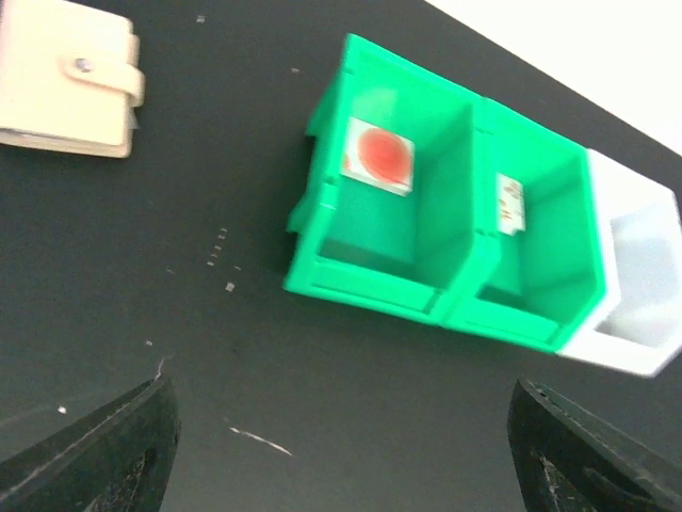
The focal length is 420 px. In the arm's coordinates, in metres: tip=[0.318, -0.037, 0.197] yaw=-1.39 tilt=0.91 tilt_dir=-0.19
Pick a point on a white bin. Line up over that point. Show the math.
White bin: at (631, 335)
Where the gripper would land: (214, 416)
Offset right in the picture ≈ 0.378 m
Offset up in the picture ≈ 0.079 m
Picture right, in the arm's axes = (cos(yaw), sin(yaw)) = (cos(-1.39), sin(-1.39)) = (0.180, -0.984)
Picture up, in the arm's axes = (-sin(yaw), cos(yaw)) = (0.984, 0.180)
Move = offset right × picture right + offset up × picture up = 0.378 × (0.180, -0.984) + 0.079 × (0.984, 0.180) = (0.146, -0.358) m
New position = tip + move = (0.318, -0.037) + (0.146, -0.358) = (0.464, -0.395) m
Distance to move = √(0.146² + (-0.358)²) = 0.387 m
Already lined up (within 0.02 m)? 0.387 ≥ 0.02, so no
